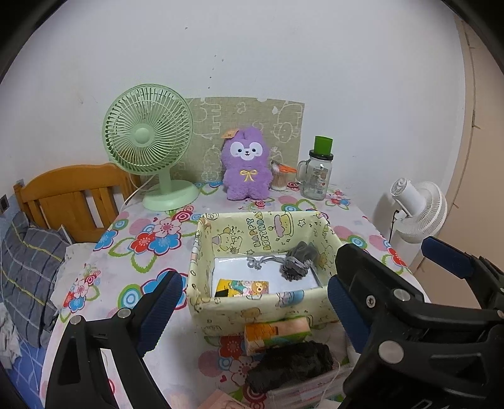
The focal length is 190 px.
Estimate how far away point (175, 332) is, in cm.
21.9
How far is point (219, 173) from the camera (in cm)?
63.5
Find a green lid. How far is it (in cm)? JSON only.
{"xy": [323, 146], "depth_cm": 48.2}
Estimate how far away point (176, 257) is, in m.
0.341
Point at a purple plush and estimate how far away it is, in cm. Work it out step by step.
Location: (247, 168)
Endpoints: (223, 166), (270, 161)
Size in pixels = √((270 − 223)² + (166 − 161)²) = 47 px
True size ≈ 13.4 cm
Depth = focal length × true size / size in pixels = 190 × 13.4 / 47 = 54.2 cm
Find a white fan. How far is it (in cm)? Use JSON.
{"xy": [415, 206], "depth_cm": 57.3}
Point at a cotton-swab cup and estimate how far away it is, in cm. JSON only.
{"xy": [280, 177], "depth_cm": 57.8}
